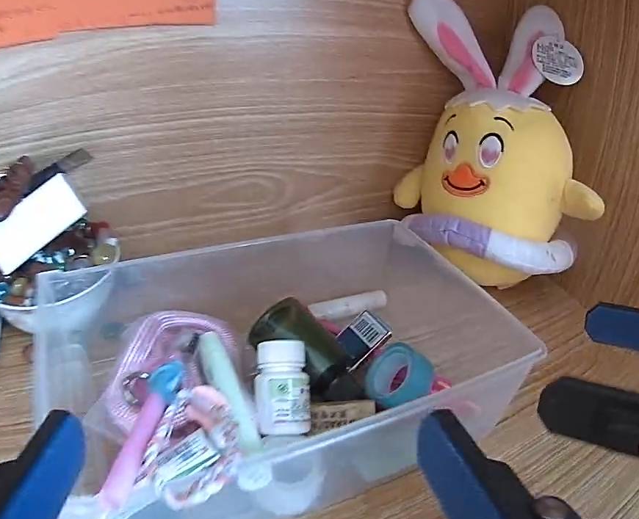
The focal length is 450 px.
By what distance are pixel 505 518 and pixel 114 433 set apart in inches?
6.66

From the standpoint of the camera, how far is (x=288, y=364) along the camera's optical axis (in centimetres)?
23.0

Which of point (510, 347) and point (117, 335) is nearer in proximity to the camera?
point (510, 347)

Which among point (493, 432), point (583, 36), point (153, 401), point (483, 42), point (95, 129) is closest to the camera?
point (153, 401)

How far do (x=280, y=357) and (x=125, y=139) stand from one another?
21.7cm

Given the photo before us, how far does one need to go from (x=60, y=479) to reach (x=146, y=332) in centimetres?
16.4

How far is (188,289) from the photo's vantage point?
28.5 cm

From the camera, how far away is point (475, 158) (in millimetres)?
358

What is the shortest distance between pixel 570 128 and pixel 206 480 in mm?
432

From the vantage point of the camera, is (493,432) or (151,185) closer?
(493,432)

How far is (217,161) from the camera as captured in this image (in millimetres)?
369

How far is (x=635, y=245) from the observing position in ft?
1.123

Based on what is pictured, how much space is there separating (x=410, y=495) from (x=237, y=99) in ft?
1.027

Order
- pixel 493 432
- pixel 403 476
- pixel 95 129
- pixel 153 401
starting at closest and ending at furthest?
pixel 153 401 < pixel 403 476 < pixel 493 432 < pixel 95 129

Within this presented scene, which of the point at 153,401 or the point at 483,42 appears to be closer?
the point at 153,401

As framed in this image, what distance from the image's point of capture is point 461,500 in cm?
8.4

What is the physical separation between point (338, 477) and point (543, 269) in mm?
237

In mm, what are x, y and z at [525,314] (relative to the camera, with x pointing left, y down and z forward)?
(-192, 47, 385)

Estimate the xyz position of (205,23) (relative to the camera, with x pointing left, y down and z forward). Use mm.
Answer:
(81, -184, 306)

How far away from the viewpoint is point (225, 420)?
0.615ft

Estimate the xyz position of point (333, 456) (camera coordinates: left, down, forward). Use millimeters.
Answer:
(-8, 81, 175)

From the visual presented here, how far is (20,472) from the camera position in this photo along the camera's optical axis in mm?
69

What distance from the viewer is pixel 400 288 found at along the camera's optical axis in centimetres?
34.5
